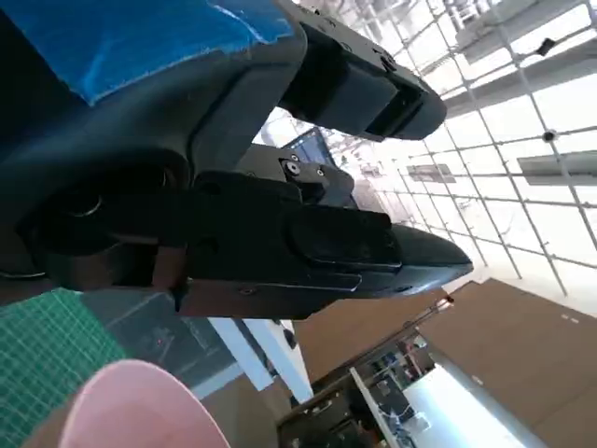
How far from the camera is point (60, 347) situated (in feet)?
1.041

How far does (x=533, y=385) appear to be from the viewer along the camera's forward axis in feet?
6.694

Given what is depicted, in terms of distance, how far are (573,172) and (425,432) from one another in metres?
2.077

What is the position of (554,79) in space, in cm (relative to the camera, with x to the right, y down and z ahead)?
(163.8, -93.3, 230.6)

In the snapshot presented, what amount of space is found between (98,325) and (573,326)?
2747 millimetres

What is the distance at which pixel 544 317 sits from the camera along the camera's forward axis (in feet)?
8.021

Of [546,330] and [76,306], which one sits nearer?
[76,306]

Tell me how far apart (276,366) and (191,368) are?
1.459 ft

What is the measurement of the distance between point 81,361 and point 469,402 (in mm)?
2889

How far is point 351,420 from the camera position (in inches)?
102.33

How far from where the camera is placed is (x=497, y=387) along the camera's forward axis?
84.57 inches

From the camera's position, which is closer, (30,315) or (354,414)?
(30,315)

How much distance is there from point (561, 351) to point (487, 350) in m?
0.418

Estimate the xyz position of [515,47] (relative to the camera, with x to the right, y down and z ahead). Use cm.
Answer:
(149.4, -122.8, 248.1)

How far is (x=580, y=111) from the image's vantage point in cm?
226.6

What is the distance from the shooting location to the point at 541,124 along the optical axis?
253.5 centimetres

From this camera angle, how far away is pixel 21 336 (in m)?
0.285

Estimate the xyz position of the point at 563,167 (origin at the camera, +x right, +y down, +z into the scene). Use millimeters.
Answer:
(1852, -409, 2516)

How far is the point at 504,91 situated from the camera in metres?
2.717

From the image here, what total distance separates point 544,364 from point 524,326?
37.5cm

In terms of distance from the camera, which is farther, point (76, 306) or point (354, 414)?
point (354, 414)
